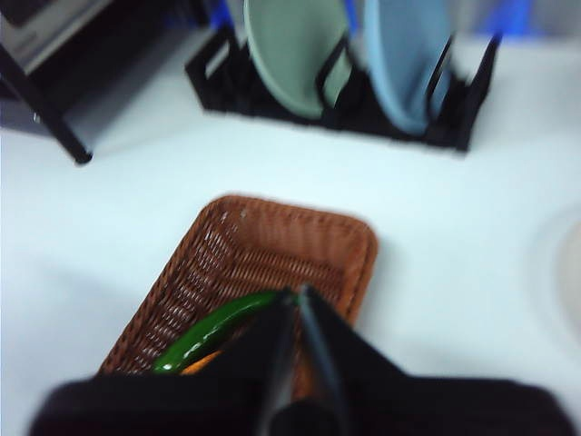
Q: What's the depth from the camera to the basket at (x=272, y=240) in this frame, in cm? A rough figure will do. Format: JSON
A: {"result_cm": 45}
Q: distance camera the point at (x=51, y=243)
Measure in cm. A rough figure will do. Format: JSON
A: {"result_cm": 55}
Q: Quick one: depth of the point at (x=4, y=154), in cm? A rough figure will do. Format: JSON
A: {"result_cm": 70}
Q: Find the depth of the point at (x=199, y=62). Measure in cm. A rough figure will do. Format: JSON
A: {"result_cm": 62}
